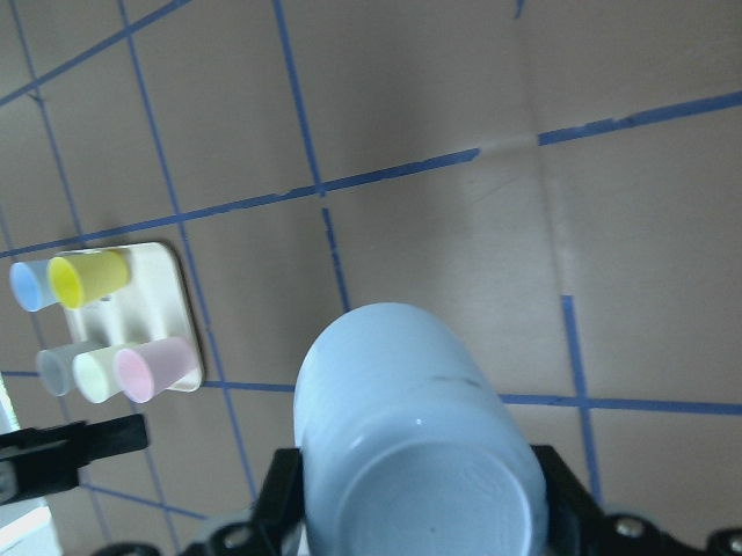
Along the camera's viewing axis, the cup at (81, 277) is 73.6 centimetres out.
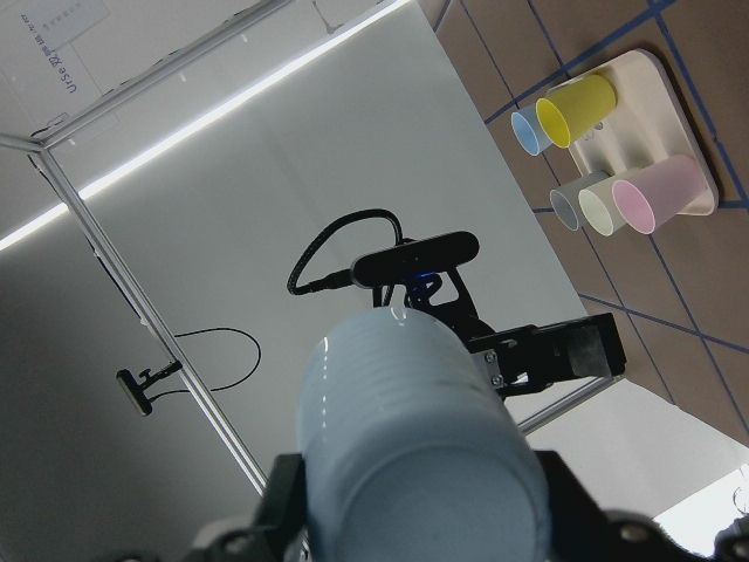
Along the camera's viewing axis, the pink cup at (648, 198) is 63.2 centimetres out.
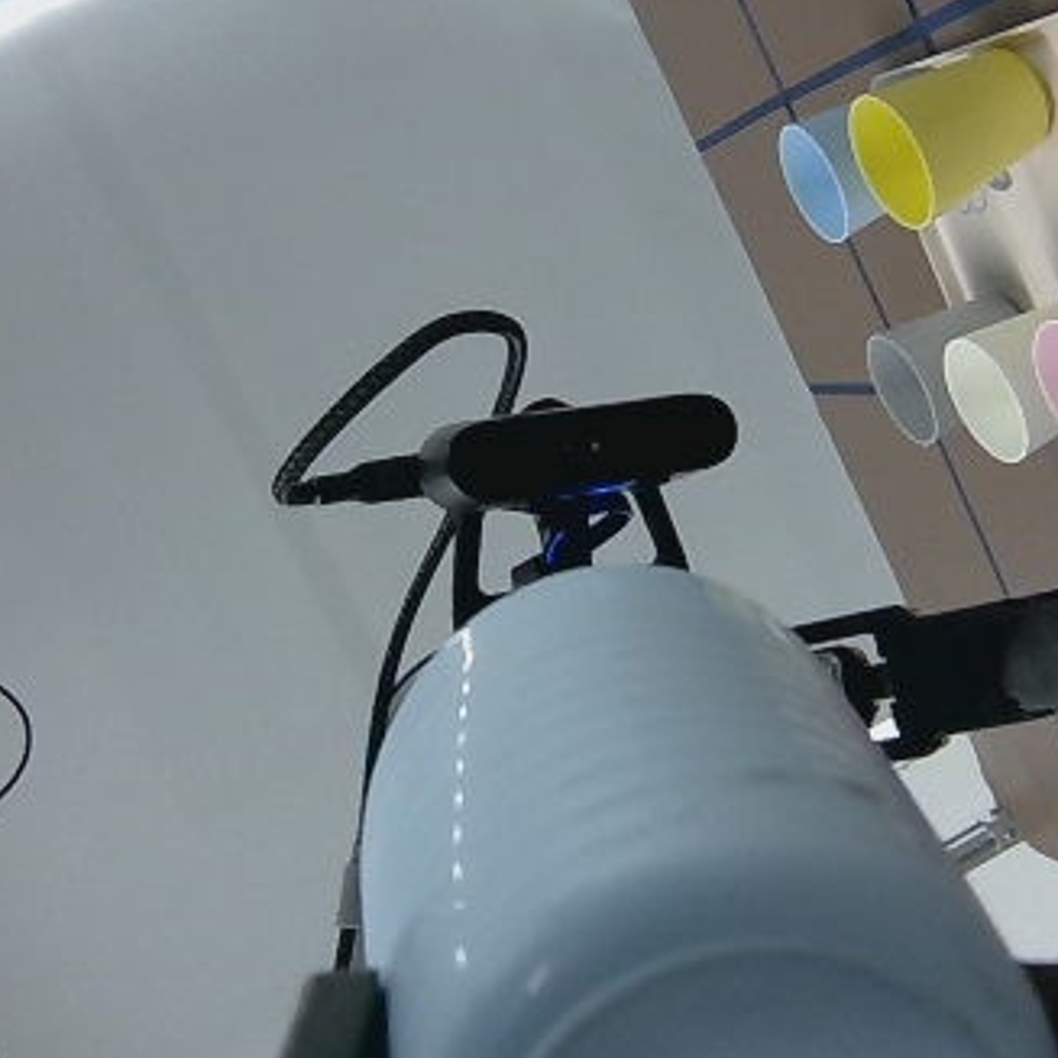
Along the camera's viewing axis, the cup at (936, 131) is 76.8 centimetres out.
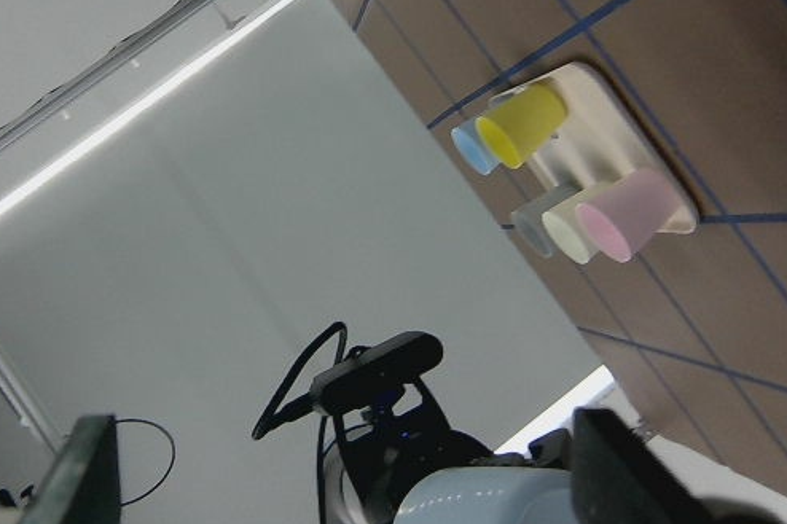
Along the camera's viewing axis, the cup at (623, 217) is 75.9 centimetres out.
